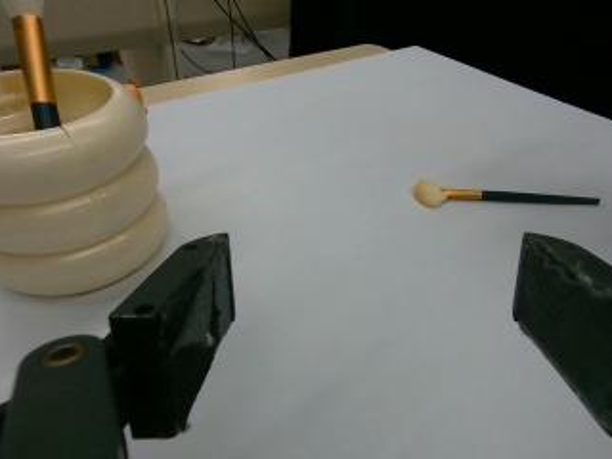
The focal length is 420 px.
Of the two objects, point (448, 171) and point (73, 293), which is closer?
point (73, 293)

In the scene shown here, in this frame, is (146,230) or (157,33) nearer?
(146,230)

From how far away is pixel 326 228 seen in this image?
0.30 metres

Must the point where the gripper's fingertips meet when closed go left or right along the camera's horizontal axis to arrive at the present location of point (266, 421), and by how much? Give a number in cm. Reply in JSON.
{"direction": "left", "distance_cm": 3.8}

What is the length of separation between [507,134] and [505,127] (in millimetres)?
17

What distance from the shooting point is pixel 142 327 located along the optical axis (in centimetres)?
6.4

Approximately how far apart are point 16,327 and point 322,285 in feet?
0.55

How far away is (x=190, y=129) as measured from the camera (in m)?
0.41

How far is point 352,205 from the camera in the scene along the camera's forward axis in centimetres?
32.6

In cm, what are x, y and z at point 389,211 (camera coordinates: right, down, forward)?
(6.6, -1.4, 32.2)

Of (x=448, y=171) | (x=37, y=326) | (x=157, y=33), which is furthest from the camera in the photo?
(x=157, y=33)

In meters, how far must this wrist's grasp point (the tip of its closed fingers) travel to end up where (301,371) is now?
0.12

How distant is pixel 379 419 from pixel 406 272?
0.337 feet

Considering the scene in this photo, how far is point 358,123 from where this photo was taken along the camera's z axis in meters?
0.43

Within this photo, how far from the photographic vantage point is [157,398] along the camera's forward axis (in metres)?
0.07

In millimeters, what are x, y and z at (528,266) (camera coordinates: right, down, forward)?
(44, 7, 78)

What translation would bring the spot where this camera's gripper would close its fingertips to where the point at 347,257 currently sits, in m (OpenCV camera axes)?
(0.009, 0.011, 0.170)

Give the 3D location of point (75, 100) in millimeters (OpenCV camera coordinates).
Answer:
(-137, -78, 260)

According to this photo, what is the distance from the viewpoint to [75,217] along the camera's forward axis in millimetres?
214

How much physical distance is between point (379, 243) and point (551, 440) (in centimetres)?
15.3

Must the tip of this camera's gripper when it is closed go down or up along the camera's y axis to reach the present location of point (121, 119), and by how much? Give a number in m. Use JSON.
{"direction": "up", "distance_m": 0.063}

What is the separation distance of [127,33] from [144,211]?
4.989ft

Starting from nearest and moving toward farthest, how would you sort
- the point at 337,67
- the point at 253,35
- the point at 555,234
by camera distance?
the point at 555,234 < the point at 337,67 < the point at 253,35

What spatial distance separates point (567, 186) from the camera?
0.36 metres

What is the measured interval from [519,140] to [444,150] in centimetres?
9.2

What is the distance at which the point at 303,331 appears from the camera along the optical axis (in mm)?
235

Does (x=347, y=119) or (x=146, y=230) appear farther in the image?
(x=347, y=119)
